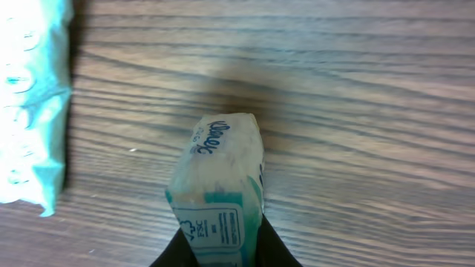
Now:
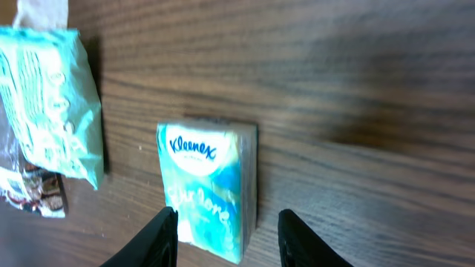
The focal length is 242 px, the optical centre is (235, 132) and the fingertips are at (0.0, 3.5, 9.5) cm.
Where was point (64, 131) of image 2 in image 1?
[14, 123]
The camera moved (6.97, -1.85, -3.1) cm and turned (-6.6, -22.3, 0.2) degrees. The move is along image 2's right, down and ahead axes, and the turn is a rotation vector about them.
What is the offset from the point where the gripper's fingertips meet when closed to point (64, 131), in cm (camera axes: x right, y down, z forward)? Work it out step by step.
Match in image 1: (14, 123)
Lens distortion: small
Corrected for the turn = (14, 123) rotated by (6.6, 22.3, -0.2) degrees = (145, 100)
Disparity in x = 145 − 64 = 81 px
Pixels from centre = 145 − 235 = -90 px
Depth = (focal length × move right − pixels from centre × move ahead) ÷ disparity = (242 × 6.97 − (-90) × (-3.1)) ÷ 81 = (1686.74 − 279) ÷ 81 = 1407.74 ÷ 81 = 17.4 cm
Right of the camera ≈ -12.5 cm
Down from the camera ≈ -0.1 cm
Offset = (right, down, depth) − fingertips = (-12.5, -0.1, 17.4) − (0.0, 3.5, 9.5) = (-12.5, -3.6, 7.9) cm
Is that point where the fingertips would close? no
